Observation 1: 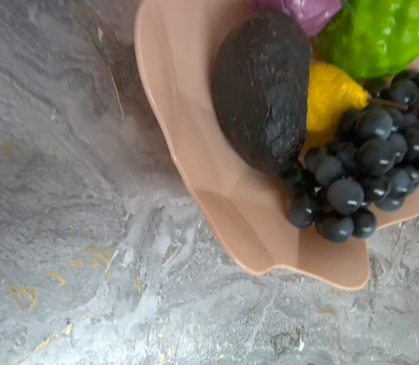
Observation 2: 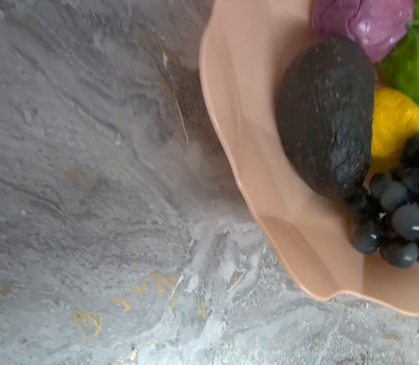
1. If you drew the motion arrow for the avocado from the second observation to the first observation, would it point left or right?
Left.
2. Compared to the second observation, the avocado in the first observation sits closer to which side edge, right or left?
Left.
